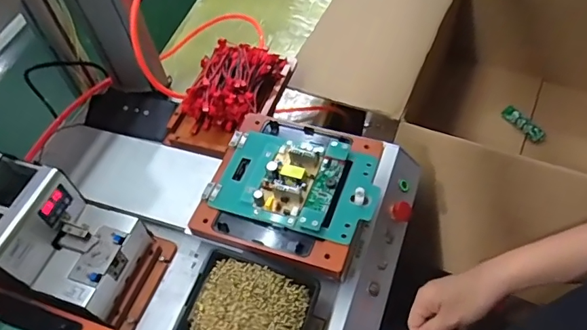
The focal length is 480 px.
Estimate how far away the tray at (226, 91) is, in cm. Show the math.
Opposite edges: (258, 47), (201, 153)
Real span ~ 19.2 cm
Apparent span = sqrt((258 - 201)**2 + (153 - 47)**2) = 120 px
Depth = focal length * real span / apparent span = 480 * 19.2 / 120 = 76.8 cm
